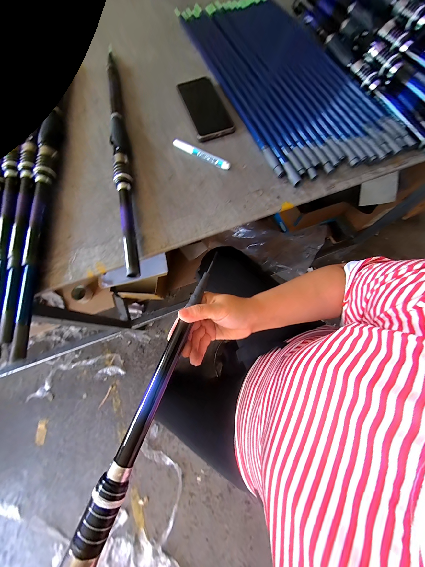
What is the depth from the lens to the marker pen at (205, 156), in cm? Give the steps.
Opposite edges: (172, 141), (230, 168)
Real size across the line of sight ≈ 11.7 cm
Size in pixels = √((230 - 172)² + (168 - 141)²) = 64 px
Focal length ≈ 190 px
Distance = focal length · real size / size in pixels = 190 · 11.7 / 64 = 34.7 cm
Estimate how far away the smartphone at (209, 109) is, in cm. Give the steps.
Opposite edges: (194, 79), (218, 137)
Real size across the line of sight ≈ 12.7 cm
Size in pixels = √((218 - 194)² + (137 - 79)²) = 63 px
Distance = focal length · real size / size in pixels = 190 · 12.7 / 63 = 38.3 cm
